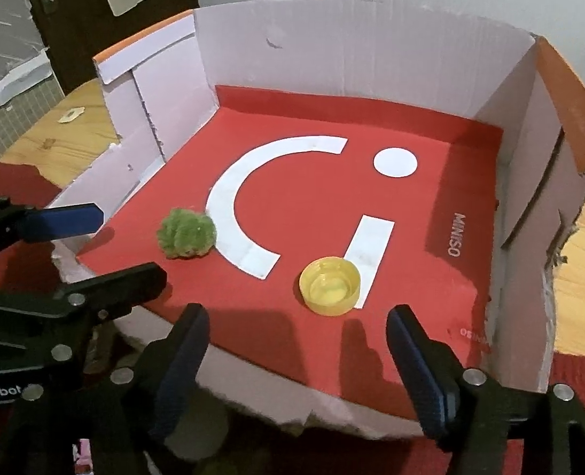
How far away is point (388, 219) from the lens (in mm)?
199

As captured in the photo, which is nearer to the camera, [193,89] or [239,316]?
[239,316]

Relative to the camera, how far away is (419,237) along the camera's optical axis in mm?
186

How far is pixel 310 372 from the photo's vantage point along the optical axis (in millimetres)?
144

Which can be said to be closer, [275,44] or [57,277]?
[57,277]

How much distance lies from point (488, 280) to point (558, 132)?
8.9cm

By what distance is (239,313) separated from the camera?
0.169 meters

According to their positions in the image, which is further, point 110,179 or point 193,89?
point 193,89

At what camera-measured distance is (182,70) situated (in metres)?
0.251

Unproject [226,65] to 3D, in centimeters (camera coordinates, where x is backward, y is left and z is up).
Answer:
(-26.5, 6.1, 15.5)

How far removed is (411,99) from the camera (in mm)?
221

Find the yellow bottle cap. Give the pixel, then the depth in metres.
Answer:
(329,285), 0.164 metres

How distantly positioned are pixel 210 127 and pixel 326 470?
283 millimetres

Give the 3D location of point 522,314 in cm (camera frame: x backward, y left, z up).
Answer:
(-11.8, -10.2, -3.5)

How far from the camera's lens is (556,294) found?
6.05 inches

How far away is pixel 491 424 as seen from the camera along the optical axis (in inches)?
2.18

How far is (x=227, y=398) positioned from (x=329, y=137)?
0.213 meters

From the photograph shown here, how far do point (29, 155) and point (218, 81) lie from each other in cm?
32.2
